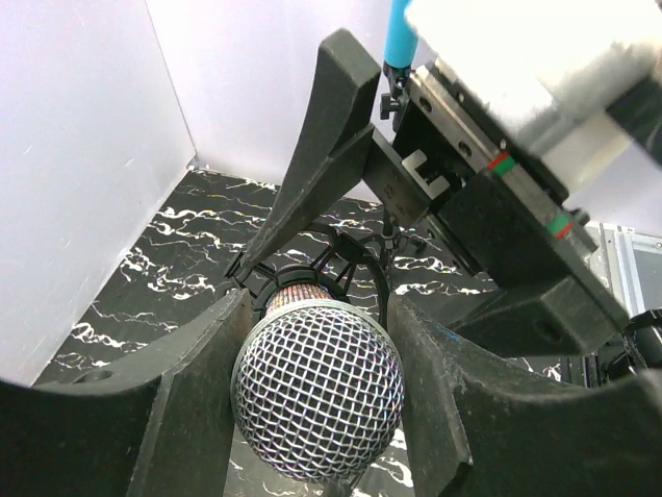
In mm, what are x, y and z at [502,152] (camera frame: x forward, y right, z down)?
(128, 53, -30)

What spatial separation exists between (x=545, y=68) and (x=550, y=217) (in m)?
0.059

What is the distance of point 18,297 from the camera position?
52.1 centimetres

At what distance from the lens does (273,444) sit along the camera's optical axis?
105 millimetres

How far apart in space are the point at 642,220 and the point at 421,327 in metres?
0.778

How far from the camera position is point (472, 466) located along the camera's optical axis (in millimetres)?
69

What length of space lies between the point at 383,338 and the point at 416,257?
1.889 feet

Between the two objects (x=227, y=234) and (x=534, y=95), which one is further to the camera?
(x=227, y=234)

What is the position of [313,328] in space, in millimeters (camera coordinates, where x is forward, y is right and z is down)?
(113, -5, 22)

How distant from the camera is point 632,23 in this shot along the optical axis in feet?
0.212

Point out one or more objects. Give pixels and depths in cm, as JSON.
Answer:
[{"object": "glittery microphone", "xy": [316, 390], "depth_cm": 10.4}]

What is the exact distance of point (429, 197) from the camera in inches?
6.68

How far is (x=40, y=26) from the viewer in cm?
48.3

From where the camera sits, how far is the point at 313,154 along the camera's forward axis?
16.4cm

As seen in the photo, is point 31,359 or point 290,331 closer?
point 290,331

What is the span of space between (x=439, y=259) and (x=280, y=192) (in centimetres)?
53.9

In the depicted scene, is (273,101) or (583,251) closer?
(583,251)

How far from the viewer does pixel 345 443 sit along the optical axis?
10.3 cm
